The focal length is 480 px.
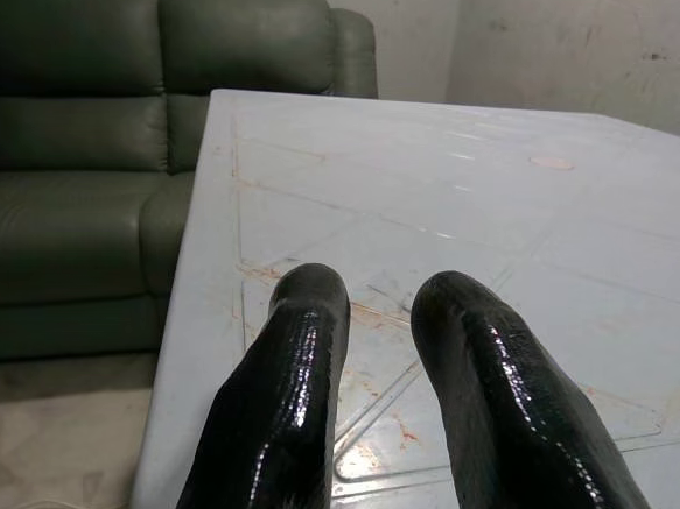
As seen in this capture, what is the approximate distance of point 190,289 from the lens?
24.3 centimetres

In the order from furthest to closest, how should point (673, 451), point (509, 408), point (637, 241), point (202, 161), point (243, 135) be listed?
1. point (243, 135)
2. point (202, 161)
3. point (637, 241)
4. point (673, 451)
5. point (509, 408)

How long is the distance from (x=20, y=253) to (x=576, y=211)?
35.56 inches

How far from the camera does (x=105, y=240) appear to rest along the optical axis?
0.888m

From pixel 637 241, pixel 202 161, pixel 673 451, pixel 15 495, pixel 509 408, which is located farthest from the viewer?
pixel 15 495

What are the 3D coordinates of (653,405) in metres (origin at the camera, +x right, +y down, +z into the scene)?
(0.130, 0.063, 0.192)

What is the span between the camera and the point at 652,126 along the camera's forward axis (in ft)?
2.982

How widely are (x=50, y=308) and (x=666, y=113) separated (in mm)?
1246

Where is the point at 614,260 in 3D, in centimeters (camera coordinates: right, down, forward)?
(18.3, 0.4, 31.1)

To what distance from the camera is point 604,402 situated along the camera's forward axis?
0.191 m

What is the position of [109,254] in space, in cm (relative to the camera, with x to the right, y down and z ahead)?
(-43.1, 0.0, 89.0)

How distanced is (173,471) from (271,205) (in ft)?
0.738

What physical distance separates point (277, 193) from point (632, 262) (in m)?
0.258

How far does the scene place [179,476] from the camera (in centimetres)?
15.1

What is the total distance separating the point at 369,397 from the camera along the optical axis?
183 mm

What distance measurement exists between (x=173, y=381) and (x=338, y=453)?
0.236 feet

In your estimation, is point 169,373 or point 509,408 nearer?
point 509,408

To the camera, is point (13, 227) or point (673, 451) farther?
point (13, 227)

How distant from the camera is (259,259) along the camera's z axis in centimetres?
27.5

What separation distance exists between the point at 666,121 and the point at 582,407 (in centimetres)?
105.2

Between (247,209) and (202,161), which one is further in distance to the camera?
(202,161)

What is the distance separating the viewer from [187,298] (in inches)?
9.28

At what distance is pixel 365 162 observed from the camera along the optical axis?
471 millimetres
